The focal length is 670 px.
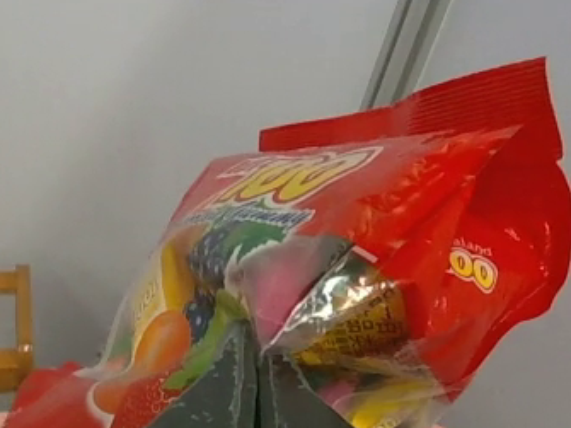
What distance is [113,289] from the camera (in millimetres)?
674

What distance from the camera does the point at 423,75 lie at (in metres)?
0.598

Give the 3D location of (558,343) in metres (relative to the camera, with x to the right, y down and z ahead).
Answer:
(0.192, 0.091, 0.469)

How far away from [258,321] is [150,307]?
53mm

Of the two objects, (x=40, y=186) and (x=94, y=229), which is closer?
(x=40, y=186)

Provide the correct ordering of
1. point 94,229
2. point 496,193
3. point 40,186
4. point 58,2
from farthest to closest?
point 94,229, point 40,186, point 58,2, point 496,193

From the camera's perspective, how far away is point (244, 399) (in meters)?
0.098

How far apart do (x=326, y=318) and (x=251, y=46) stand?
1.522ft

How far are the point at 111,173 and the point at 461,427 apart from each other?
372 mm

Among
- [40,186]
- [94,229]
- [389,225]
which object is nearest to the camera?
[389,225]

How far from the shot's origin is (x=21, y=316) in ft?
1.631

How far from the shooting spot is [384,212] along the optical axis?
13.1 centimetres

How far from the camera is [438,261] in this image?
0.440 feet

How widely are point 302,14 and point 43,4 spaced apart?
0.204m

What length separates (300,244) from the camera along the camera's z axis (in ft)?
0.438

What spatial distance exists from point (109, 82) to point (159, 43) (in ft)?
0.164

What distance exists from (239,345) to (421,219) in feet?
0.143

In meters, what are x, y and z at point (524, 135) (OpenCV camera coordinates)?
(0.052, -0.017, 0.148)

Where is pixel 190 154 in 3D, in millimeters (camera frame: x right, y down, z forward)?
(-86, -53, 604)

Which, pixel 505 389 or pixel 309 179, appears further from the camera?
pixel 505 389

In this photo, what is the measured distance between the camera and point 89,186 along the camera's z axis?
0.586 metres

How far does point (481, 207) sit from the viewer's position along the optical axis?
0.153m

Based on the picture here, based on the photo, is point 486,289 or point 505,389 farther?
point 505,389
